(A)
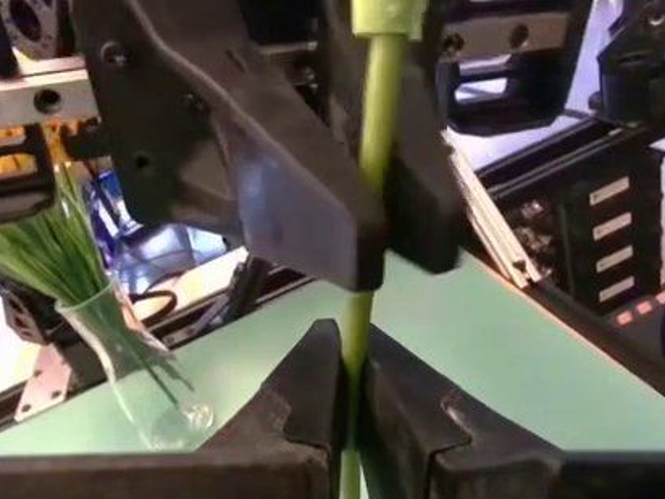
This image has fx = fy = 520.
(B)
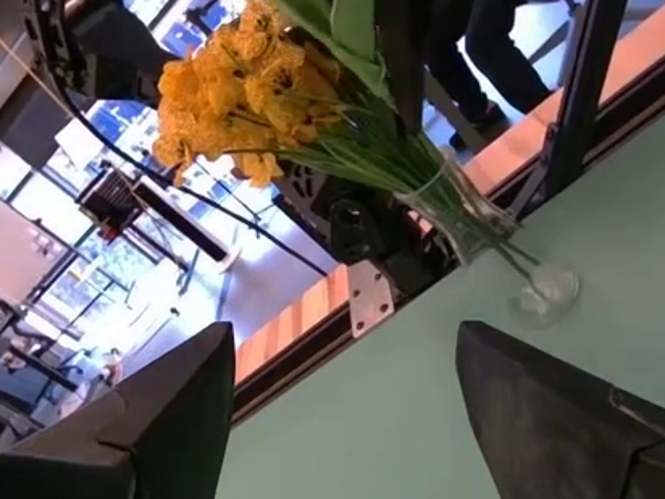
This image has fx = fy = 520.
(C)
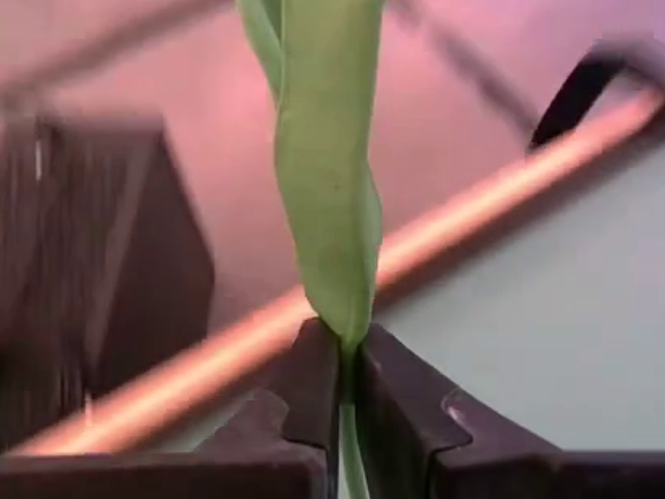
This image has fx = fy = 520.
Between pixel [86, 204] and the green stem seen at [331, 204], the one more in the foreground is the green stem seen at [331, 204].
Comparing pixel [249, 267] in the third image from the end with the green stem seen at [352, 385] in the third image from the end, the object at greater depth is pixel [249, 267] in the third image from the end.
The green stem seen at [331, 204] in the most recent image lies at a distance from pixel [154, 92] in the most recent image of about 158 cm.
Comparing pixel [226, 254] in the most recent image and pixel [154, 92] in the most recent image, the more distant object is pixel [154, 92] in the most recent image.
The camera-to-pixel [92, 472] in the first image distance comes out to 3 cm.
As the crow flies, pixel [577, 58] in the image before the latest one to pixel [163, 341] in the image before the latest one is 371 cm.
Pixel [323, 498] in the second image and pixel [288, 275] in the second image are 253 cm apart.
